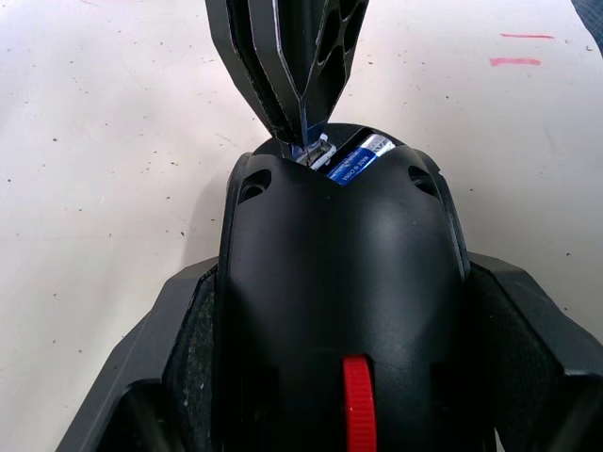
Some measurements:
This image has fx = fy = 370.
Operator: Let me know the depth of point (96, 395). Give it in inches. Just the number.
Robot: 2.2
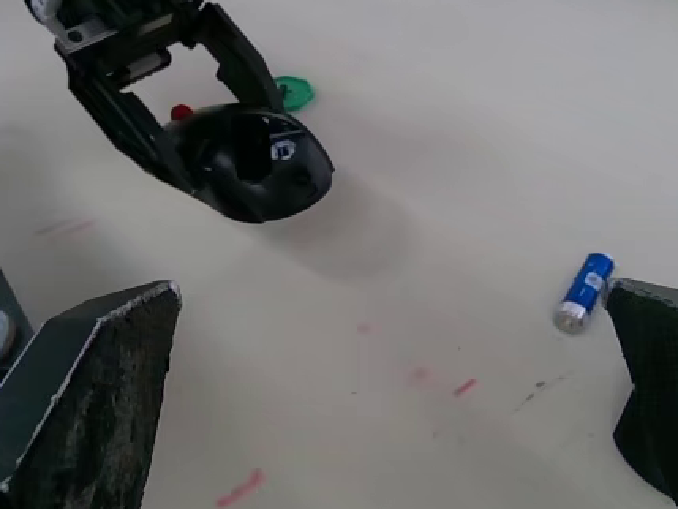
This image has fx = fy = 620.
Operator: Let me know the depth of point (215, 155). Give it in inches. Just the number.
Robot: 11.0
